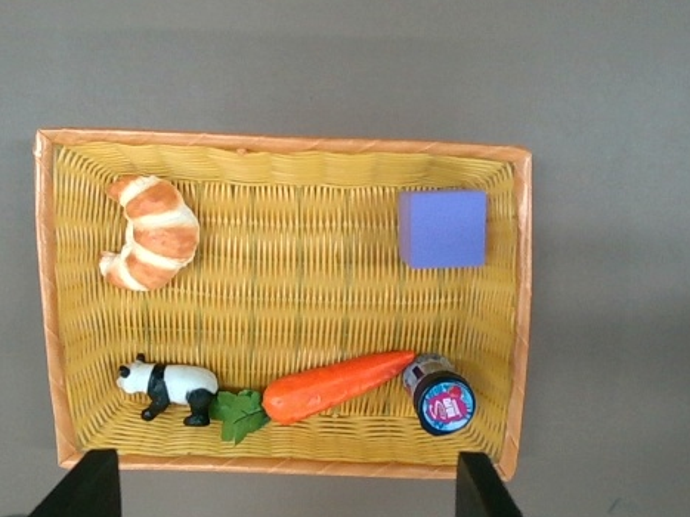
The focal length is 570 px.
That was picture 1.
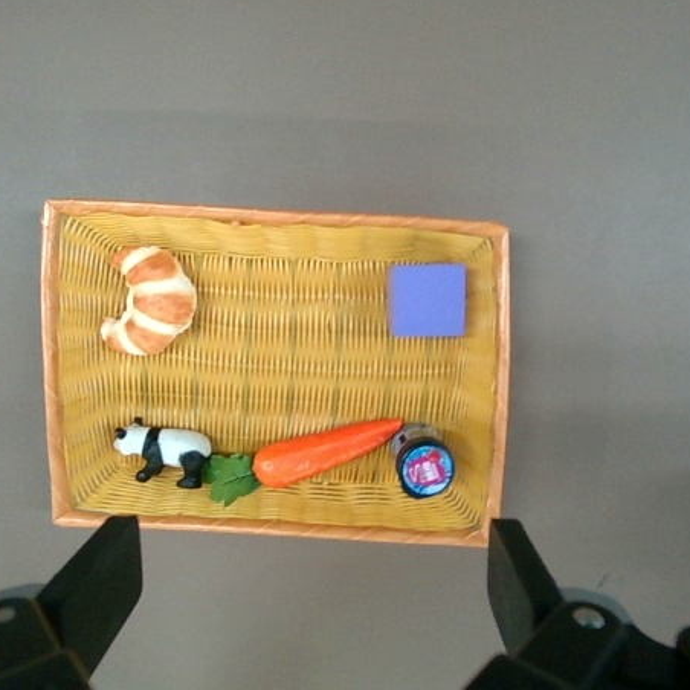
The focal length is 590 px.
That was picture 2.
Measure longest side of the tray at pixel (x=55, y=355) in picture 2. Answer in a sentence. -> In real life, the tray at pixel (x=55, y=355) in picture 2 is about 398 mm long.
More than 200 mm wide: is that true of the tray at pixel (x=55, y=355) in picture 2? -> yep
